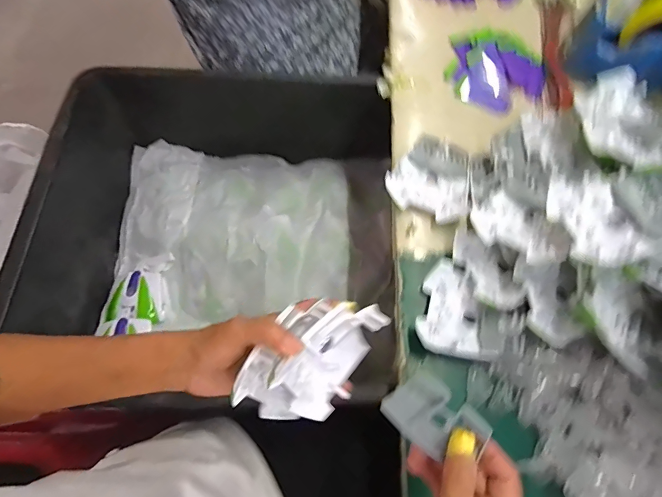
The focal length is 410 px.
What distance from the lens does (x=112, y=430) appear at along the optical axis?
1.593ft

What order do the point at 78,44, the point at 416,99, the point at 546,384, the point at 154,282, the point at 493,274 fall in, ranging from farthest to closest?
the point at 78,44 > the point at 154,282 > the point at 416,99 > the point at 493,274 > the point at 546,384

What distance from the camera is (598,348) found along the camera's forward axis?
41.0cm

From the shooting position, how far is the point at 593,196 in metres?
0.40

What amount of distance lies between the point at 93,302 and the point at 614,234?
712 mm

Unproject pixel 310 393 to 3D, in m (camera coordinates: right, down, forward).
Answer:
(-0.017, 0.130, 0.371)

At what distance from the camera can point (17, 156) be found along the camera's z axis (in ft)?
2.32

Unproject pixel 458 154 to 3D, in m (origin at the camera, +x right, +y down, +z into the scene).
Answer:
(0.164, -0.121, 0.520)

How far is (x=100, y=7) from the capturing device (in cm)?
158.3

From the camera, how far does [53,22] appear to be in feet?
5.15

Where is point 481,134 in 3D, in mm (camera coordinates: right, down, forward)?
(205, -156, 548)

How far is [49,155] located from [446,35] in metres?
0.59

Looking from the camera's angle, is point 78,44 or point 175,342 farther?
point 78,44

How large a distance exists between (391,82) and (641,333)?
1.399ft

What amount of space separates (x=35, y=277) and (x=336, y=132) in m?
0.51

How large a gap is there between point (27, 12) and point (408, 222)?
178.4 cm

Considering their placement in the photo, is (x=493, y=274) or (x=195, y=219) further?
(x=195, y=219)

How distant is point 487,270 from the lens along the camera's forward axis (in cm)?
46.0

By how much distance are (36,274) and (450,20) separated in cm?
68.3

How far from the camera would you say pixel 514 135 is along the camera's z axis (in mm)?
497

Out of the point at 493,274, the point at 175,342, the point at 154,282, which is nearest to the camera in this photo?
the point at 175,342

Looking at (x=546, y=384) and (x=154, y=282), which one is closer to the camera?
(x=546, y=384)

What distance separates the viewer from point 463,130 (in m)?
0.55
